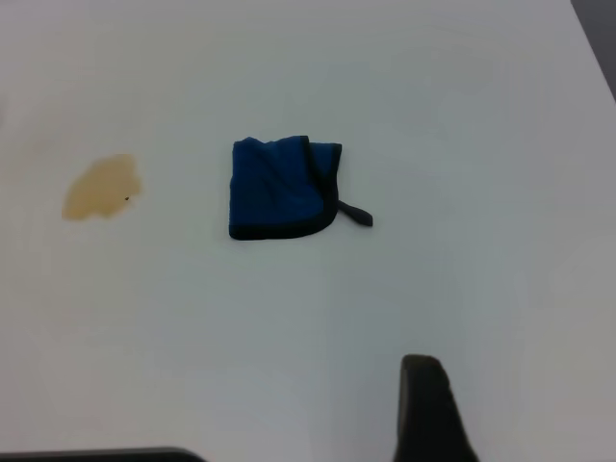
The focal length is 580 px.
Q1. Tell me: the spot at <177, 283> or the spot at <449, 33>, which is nearer the camera?
A1. The spot at <177, 283>.

Q2. Which is farther out, the spot at <74, 397> or the spot at <171, 15>?
A2. The spot at <171, 15>.

Q3. Tell me the distance from the viewpoint to the spot at <545, 337>.
A3. 481 millimetres.

Q4. camera to the spot at <119, 106> distance pls
A4. 665 millimetres.

Q5. How distant is the spot at <74, 397> from the spot at <171, 15>?
A5. 496 millimetres.

Q6. Work out how far the spot at <222, 378> is from the camera's viewpoint.
A6. 478 millimetres.

